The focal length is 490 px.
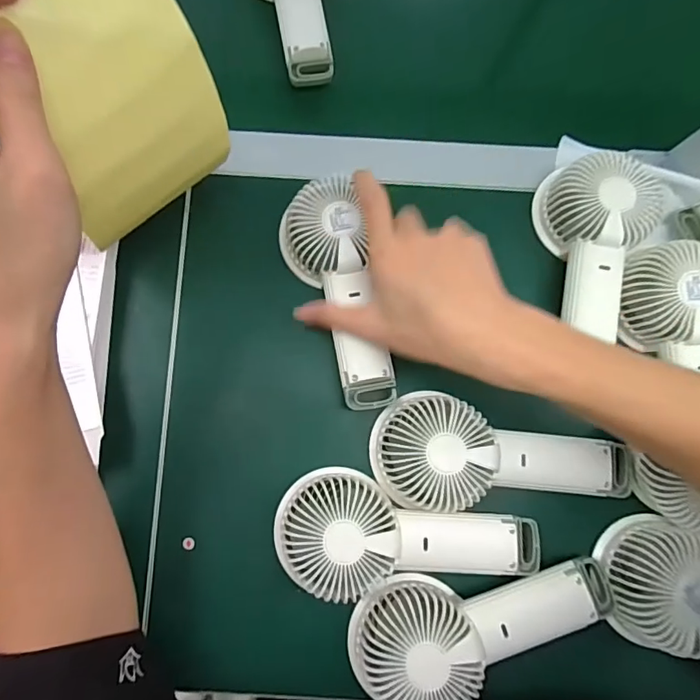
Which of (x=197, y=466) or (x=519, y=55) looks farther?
(x=519, y=55)

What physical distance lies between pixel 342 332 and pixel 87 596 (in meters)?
0.24

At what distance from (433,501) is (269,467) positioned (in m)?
0.13

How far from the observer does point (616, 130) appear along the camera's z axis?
790 millimetres

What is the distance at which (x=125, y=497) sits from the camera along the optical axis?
35.5 centimetres

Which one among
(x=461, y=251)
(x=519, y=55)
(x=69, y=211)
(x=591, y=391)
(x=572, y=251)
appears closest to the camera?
(x=69, y=211)

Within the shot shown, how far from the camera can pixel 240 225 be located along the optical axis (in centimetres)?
40.4

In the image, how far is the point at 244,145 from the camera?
1.297 feet

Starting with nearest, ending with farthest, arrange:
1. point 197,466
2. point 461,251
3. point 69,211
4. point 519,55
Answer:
point 69,211, point 461,251, point 197,466, point 519,55

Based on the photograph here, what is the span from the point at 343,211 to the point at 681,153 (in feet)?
0.97

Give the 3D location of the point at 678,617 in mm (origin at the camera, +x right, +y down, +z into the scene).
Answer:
(215, 178, 359)

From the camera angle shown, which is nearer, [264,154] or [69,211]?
[69,211]

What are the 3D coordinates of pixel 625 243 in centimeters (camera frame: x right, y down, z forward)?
(20.7, -8.2, 40.4)

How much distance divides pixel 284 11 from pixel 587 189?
11.69 inches

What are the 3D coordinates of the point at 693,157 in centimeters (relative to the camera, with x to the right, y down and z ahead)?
(27.6, -15.8, 43.5)

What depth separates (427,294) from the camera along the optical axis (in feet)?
1.04

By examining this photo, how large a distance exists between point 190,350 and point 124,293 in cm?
7.3

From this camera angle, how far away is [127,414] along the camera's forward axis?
368 mm

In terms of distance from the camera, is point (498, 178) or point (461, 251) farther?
point (498, 178)

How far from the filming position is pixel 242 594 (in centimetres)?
36.3

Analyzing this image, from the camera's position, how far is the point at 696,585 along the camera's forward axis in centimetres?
35.9

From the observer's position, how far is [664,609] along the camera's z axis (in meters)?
0.36

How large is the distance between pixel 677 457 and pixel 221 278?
0.33 m
